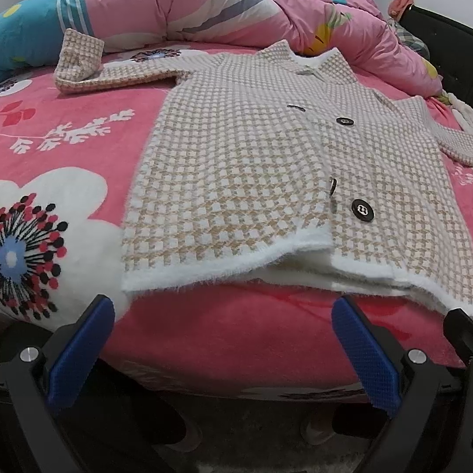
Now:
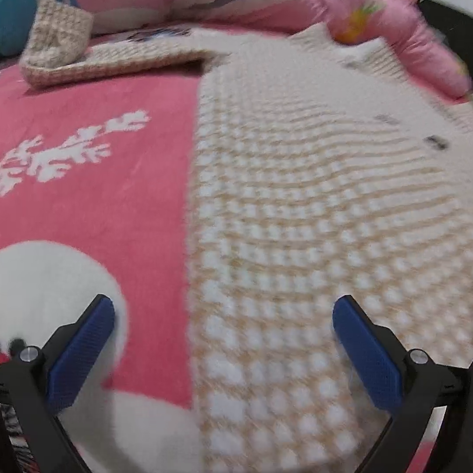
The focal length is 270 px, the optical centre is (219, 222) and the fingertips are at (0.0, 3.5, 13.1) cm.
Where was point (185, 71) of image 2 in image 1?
[164, 84]
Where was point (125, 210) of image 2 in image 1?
[113, 154]
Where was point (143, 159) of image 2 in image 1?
[127, 134]
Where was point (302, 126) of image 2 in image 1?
[222, 114]
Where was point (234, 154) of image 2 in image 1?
[174, 130]
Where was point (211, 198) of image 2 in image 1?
[153, 147]
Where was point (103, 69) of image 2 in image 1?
[110, 83]
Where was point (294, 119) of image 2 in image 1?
[219, 110]
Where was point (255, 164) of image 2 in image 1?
[185, 134]
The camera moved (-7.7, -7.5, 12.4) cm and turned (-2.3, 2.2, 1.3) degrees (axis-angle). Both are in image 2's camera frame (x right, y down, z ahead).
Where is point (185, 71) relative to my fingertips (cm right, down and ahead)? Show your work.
In image 1: (164, 84)
Lens distortion: too large to triangulate
Depth by eye ≈ 26.8 cm
Right of the camera ≈ -3.9 cm
Down from the camera ≈ -17.0 cm
From the fingertips = (right, down, depth) − fingertips = (-3.9, -17.0, 26.8) − (0.0, 3.5, 13.1) = (-3.9, -20.5, 13.7) cm
Between the fingers? no
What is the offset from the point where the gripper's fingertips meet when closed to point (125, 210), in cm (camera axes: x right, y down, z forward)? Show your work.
In image 1: (113, 154)
Lens distortion: too large to triangulate
Depth by eye ≈ 14.1 cm
Right of the camera ≈ -5.1 cm
Down from the camera ≈ -0.7 cm
From the fingertips = (right, down, depth) − fingertips = (-5.1, -0.7, 14.1) − (0.0, 3.5, 13.1) = (-5.1, -4.2, 1.0) cm
Between the fingers? no
